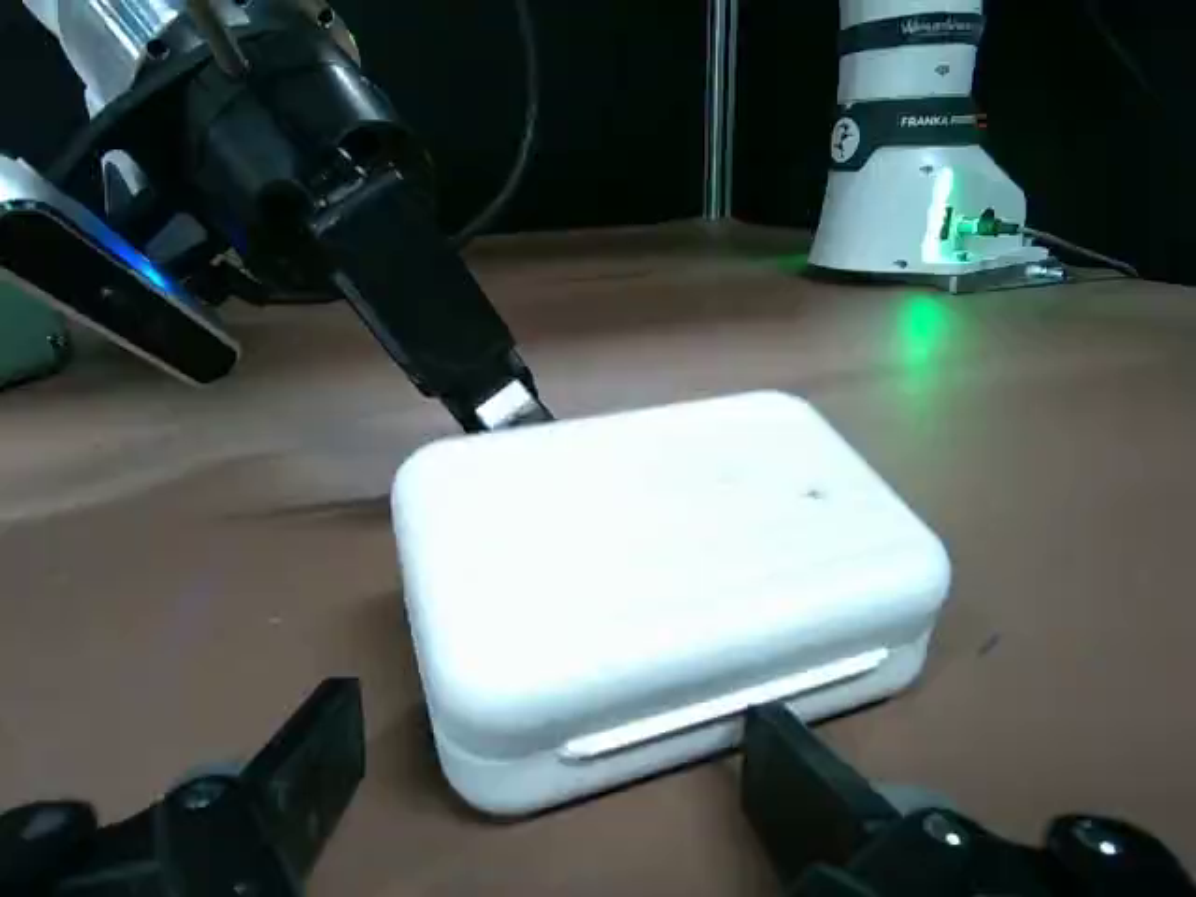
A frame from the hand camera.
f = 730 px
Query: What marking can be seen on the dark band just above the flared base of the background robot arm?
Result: The band has pale lettering that begins with the word "FRANKA", next to a round white emblem.
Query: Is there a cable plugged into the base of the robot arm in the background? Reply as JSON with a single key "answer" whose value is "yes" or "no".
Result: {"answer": "yes"}
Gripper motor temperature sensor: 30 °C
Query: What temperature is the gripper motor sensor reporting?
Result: 30 °C
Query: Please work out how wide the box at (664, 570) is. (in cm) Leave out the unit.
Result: 10.6
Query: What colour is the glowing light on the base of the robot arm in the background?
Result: The light on the base is green.
